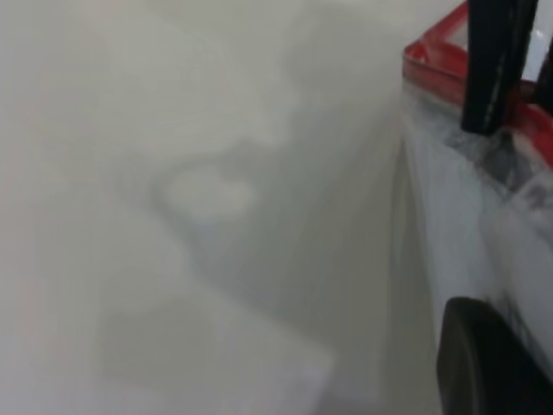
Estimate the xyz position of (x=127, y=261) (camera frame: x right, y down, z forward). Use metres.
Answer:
(-0.071, 0.026, 0.266)

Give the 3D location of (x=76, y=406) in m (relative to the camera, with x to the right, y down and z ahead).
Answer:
(-0.082, 0.082, 0.231)

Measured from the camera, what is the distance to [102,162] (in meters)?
0.296

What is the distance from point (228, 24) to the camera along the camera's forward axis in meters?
0.348

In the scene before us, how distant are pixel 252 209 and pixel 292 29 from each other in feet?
0.429

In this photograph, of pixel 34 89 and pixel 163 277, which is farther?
pixel 34 89

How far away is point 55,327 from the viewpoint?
0.817 ft

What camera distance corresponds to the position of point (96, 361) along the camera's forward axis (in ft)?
0.791

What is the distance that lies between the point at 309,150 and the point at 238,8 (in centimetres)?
11.8

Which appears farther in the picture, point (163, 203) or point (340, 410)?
point (163, 203)

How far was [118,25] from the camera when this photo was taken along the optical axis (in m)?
0.348

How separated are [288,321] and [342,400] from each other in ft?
0.135

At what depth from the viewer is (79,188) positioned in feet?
0.944

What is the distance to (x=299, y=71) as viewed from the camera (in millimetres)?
330

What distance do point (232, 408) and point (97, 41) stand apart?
23.3cm

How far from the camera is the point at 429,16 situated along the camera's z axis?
13.89 inches

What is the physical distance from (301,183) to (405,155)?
59mm

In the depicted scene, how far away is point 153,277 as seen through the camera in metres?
0.262

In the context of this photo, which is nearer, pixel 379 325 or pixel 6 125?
pixel 379 325

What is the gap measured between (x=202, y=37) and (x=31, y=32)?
104 mm

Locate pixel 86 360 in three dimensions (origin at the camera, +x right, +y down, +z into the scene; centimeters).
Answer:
(-8.2, 6.6, 24.2)
